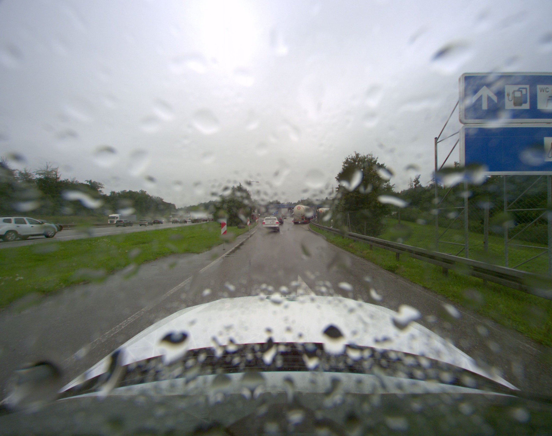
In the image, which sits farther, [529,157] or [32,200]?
[32,200]

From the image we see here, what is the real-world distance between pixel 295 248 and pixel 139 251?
692cm

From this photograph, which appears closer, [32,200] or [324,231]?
[324,231]

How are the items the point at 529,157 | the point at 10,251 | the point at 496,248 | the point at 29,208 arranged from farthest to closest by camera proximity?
the point at 29,208, the point at 496,248, the point at 10,251, the point at 529,157

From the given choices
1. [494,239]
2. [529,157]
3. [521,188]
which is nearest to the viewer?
[529,157]

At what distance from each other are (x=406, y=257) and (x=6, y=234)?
21565 millimetres

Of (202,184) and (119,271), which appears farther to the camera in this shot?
(202,184)

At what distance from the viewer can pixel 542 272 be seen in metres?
22.8

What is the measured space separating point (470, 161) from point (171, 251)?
10412 mm

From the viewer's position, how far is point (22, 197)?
70.5 m

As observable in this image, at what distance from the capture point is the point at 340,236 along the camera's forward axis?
46.6 ft

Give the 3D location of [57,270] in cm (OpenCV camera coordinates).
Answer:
(-651, 155, 603)

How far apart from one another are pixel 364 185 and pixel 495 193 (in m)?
75.1

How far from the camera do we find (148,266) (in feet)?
23.7

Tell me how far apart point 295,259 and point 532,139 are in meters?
7.08

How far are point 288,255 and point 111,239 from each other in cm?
1291

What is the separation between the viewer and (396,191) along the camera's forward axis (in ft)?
78.1

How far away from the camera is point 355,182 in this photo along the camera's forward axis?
24.1 metres

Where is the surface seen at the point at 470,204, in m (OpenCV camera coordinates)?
(63.96, -3.94, 69.19)

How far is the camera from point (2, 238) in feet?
40.4

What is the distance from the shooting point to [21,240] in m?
13.3

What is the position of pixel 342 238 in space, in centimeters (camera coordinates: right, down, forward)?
(391, 130, 1279)

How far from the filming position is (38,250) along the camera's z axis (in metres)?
8.96
